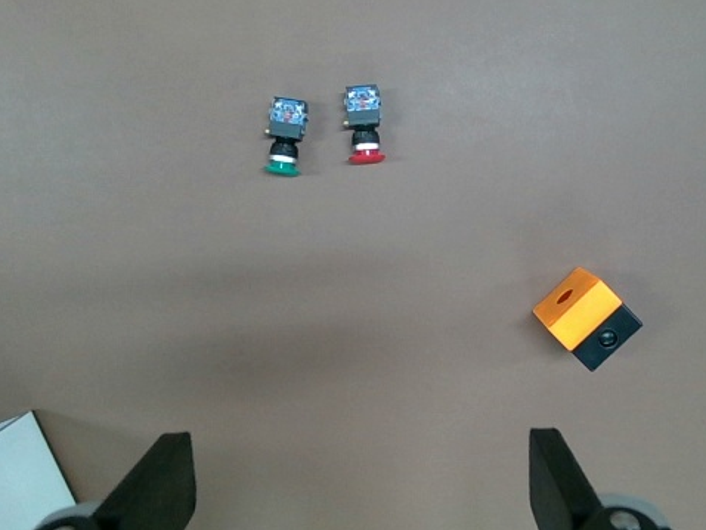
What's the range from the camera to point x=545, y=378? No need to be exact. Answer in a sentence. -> Relative to the camera, point x=545, y=378 sits at a depth of 643 millimeters.
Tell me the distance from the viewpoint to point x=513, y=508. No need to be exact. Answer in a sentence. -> The camera sees point x=513, y=508 at a depth of 678 millimeters.
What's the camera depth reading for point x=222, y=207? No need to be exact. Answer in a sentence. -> From the lens, point x=222, y=207 is about 640 millimeters away.
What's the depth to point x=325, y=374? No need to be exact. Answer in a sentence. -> Relative to the camera, point x=325, y=374 sits at a depth of 666 millimeters.
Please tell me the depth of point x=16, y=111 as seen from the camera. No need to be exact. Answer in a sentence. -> The camera's distance to point x=16, y=111 comes out to 641 millimeters.
